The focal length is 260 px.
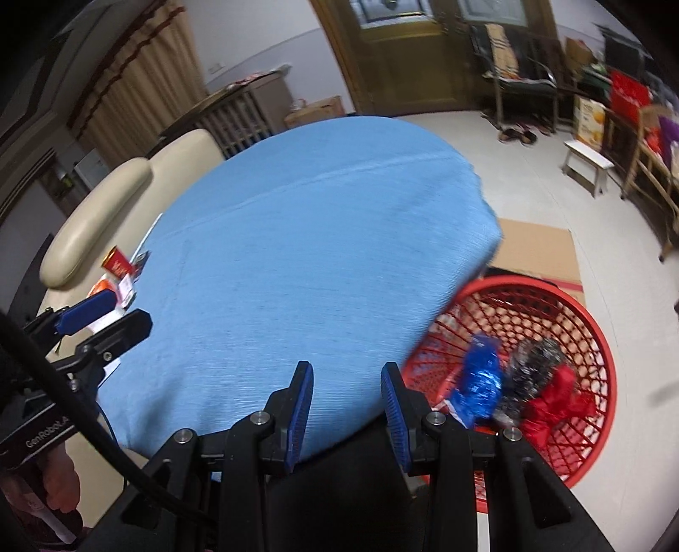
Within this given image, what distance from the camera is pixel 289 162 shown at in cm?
44.5

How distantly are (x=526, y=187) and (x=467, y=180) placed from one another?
1.296m

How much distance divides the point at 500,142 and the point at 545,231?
1.628 m

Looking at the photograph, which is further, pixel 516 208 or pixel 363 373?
pixel 516 208

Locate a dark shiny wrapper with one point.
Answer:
(529, 360)

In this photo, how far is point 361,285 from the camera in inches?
8.48

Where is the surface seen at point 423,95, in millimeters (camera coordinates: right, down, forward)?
(783, -1983, 1864)

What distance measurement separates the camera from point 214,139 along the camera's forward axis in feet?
5.846

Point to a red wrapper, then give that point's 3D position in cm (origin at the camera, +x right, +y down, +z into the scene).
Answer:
[555, 398], at (22.1, 10.3, 18.8)

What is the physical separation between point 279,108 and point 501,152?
6.072 ft

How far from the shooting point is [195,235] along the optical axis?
402 mm

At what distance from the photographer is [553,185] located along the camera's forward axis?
101.5 centimetres

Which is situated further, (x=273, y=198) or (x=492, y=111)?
(x=492, y=111)

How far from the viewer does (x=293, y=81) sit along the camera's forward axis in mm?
1829

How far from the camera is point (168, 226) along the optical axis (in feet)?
1.684

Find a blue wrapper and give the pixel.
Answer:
[478,381]

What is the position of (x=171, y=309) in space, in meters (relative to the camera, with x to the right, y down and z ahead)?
(-0.231, 0.013, 0.296)

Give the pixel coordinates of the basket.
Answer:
(593, 339)

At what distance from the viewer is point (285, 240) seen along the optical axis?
0.289 m

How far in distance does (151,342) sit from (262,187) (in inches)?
12.27
